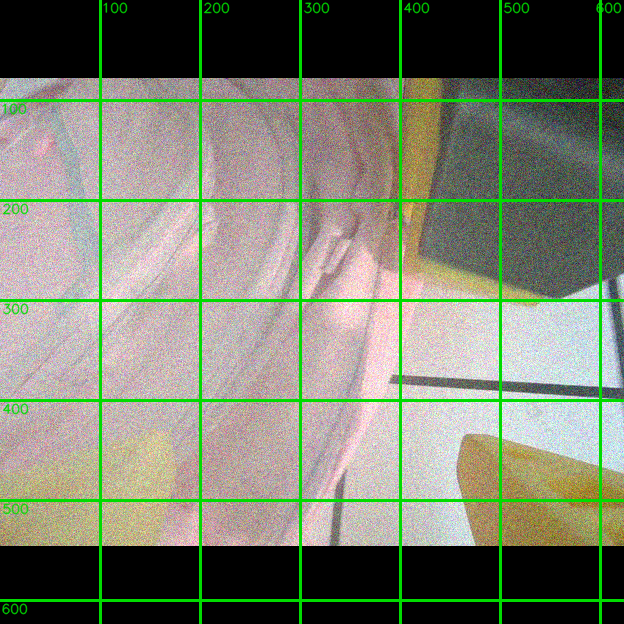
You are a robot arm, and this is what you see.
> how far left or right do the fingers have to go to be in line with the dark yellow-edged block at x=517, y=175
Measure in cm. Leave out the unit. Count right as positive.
3.4
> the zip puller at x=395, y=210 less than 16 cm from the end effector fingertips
Yes
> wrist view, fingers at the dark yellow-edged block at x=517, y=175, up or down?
up
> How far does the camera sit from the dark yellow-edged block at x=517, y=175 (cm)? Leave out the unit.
6.6
